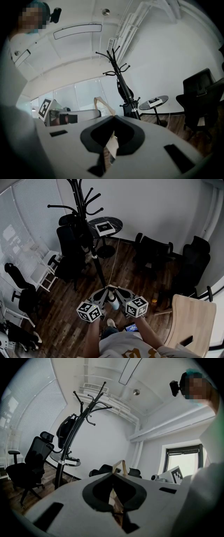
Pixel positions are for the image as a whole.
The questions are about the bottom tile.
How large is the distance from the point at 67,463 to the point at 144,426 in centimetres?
245.9

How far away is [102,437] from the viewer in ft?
5.976

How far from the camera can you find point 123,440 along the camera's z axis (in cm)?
200.8

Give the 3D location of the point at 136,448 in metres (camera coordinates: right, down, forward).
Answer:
(0.850, 0.062, 1.731)

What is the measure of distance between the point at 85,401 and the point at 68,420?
2.050 m

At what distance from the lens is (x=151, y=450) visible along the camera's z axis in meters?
1.295

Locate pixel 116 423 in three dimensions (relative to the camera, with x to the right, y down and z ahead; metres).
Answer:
(0.172, -0.945, 2.021)

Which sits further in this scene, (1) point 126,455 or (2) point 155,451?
(1) point 126,455

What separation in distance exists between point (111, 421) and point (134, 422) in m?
0.907

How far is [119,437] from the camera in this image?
197.4 centimetres

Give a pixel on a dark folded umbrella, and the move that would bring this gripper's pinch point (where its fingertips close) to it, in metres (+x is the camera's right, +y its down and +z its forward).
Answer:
[64, 432], offset (-0.427, -0.181, 0.259)

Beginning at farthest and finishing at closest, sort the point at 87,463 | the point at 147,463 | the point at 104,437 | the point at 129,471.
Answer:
1. the point at 104,437
2. the point at 87,463
3. the point at 147,463
4. the point at 129,471

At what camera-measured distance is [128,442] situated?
2.043 metres

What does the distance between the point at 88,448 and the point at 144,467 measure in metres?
1.790

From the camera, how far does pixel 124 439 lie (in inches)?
79.58

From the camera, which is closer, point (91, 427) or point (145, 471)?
point (145, 471)

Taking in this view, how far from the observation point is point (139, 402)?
148.9 centimetres

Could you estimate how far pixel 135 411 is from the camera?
1.779 meters
